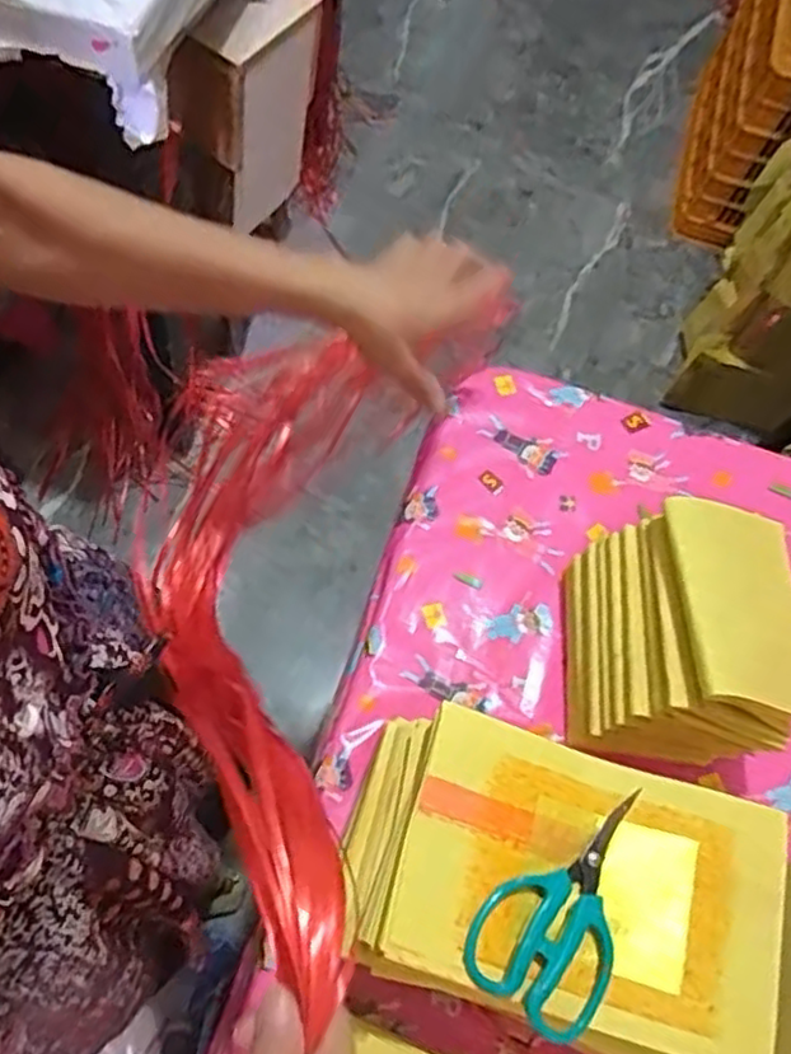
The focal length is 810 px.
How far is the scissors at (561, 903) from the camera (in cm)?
49.2
